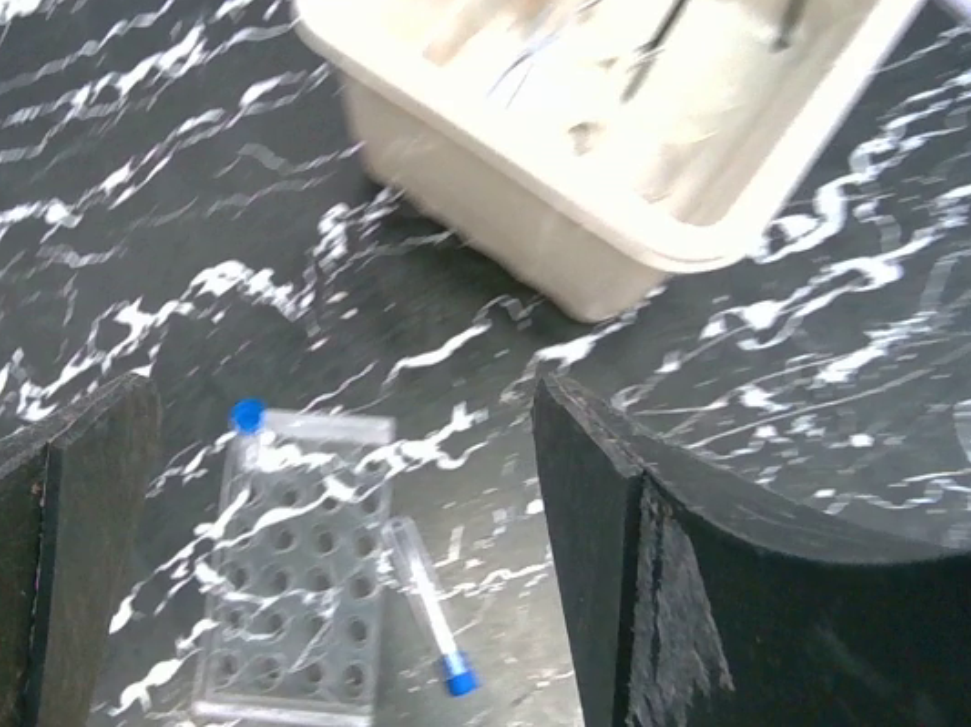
Query: distance from fingertips to the beige bin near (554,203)?
Result: 0.181m
Query: Which way is the slanted blue-capped tube near (410,558) from the fingertips, left or right, and how far?
Result: Right: 0.023m
Query: After a 0.2m push forward along its pointing axis, is the end effector still shy of the slanted blue-capped tube near (410,558)? Answer yes or no.
Result: No
